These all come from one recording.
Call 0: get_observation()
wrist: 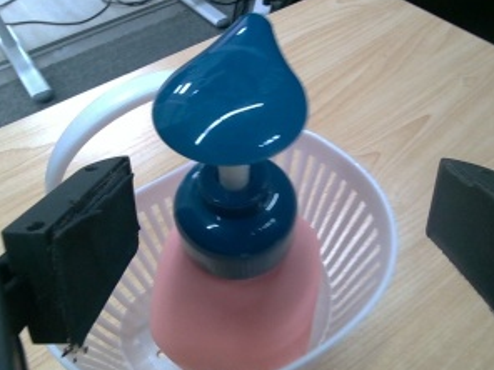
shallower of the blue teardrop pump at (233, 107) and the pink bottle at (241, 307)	The blue teardrop pump
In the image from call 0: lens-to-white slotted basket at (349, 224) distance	17.3 cm
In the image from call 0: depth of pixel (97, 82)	134.6 cm
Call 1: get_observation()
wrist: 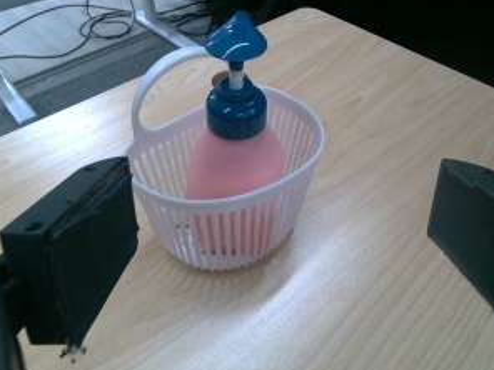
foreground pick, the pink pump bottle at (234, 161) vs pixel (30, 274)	Pixel (30, 274)
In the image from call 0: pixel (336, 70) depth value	35.0 cm
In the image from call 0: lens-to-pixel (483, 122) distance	30.7 cm
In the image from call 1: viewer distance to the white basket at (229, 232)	24.1 cm
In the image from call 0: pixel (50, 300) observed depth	6.9 cm
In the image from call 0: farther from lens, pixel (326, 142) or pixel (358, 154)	Pixel (358, 154)
